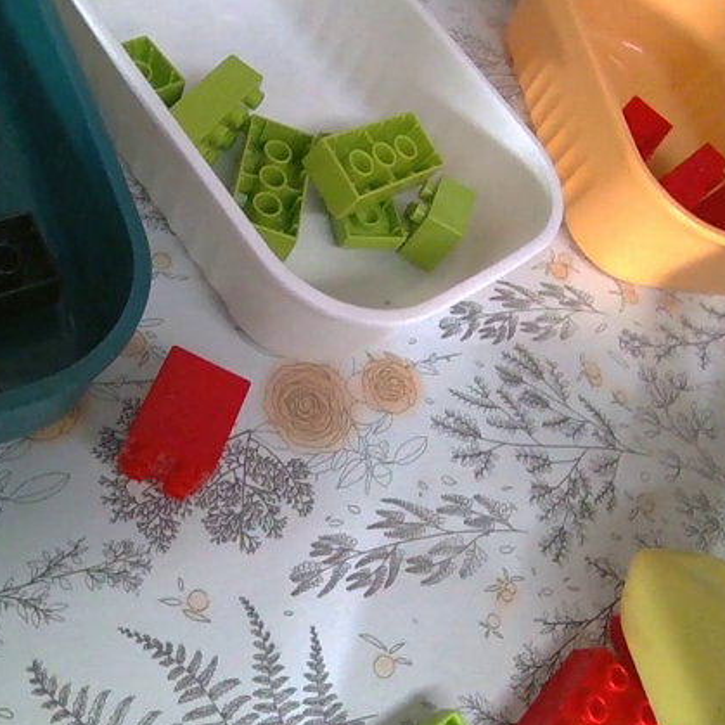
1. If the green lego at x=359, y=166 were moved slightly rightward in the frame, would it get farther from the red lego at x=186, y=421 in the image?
yes
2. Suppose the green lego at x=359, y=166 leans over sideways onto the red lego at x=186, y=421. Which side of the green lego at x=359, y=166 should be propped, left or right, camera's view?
left
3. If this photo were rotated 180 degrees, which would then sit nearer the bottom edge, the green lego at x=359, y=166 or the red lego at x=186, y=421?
the green lego
